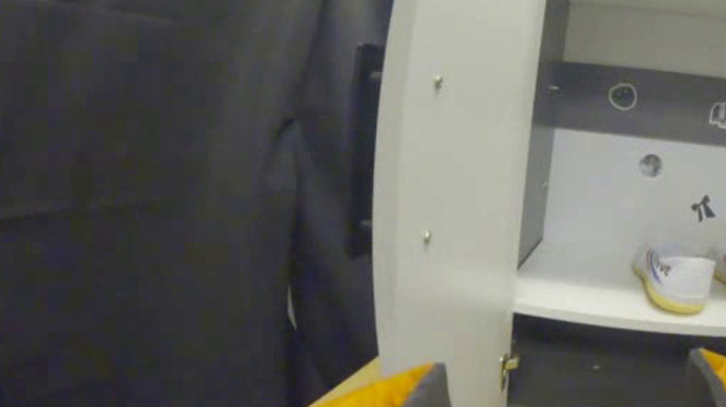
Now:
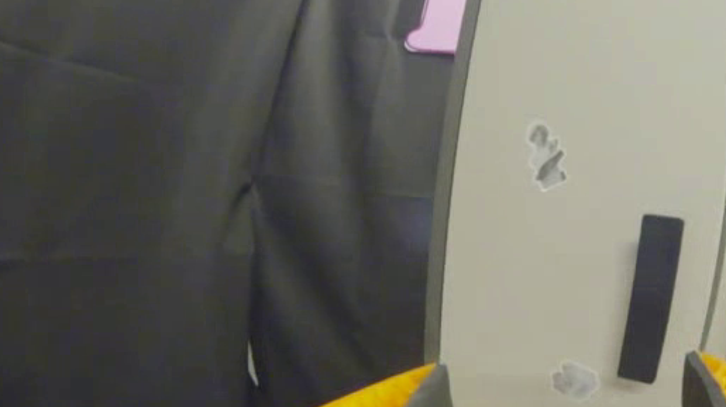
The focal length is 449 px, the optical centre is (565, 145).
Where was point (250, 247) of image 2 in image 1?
[291, 186]
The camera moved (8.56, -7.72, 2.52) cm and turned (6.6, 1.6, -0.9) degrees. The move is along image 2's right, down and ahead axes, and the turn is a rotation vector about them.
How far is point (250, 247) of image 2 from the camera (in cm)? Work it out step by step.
Match in image 1: (291, 186)
Lens distortion: too large to triangulate
Depth ≈ 91.1 cm
